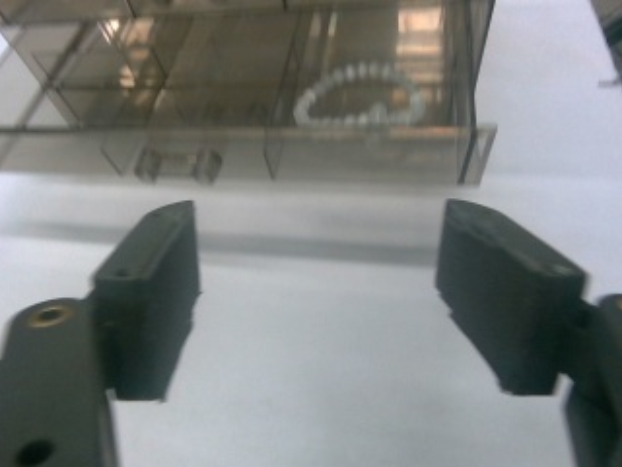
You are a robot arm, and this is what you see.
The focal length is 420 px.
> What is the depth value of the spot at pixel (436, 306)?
17 cm
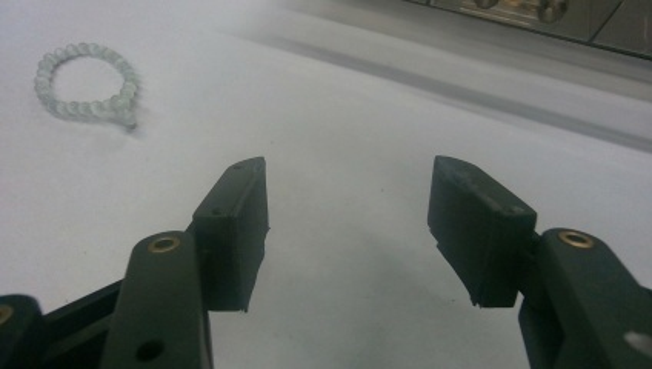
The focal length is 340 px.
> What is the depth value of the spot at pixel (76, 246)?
12 cm
